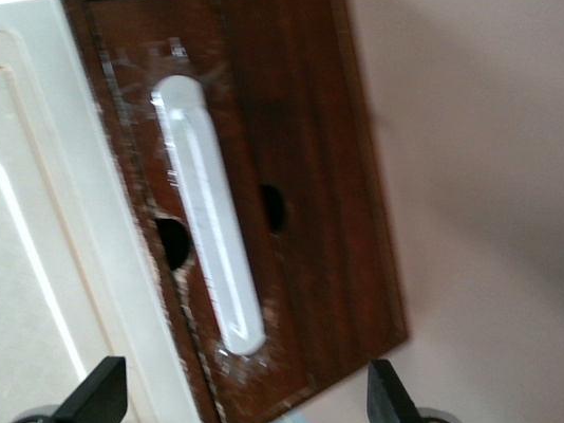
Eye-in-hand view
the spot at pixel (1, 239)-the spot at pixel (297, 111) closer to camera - the spot at pixel (1, 239)
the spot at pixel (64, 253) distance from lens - 0.27 m
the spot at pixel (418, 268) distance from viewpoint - 0.37 m
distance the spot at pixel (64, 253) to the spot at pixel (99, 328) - 0.06 m
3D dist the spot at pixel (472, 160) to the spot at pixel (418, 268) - 0.12 m
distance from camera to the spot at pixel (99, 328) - 0.28 m
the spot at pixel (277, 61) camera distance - 0.31 m
